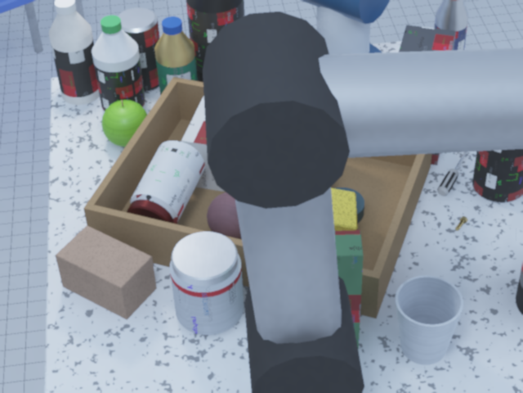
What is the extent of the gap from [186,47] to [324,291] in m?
0.703

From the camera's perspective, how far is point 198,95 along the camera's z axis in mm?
1566

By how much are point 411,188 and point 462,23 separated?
14.11 inches

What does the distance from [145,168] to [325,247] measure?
25.40 inches

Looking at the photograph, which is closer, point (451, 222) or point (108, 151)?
point (451, 222)

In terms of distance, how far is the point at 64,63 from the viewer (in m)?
1.597

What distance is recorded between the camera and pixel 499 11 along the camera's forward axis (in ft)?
11.084

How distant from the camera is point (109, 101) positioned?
1586 millimetres

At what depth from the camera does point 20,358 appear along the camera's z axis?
2.406 metres

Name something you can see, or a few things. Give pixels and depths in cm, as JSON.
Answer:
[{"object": "jar", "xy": [167, 182], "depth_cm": 137.6}]

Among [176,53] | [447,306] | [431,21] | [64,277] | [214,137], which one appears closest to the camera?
[214,137]

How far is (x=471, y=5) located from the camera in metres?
3.408

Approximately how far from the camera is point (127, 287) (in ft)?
4.251

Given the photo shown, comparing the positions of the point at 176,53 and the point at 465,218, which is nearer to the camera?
the point at 465,218

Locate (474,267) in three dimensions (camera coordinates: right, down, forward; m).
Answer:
(0.280, 0.093, 1.371)

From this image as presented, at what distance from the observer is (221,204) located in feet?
4.521

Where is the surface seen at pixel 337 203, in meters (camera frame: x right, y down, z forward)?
(0.101, 0.009, 1.387)

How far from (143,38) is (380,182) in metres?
0.427
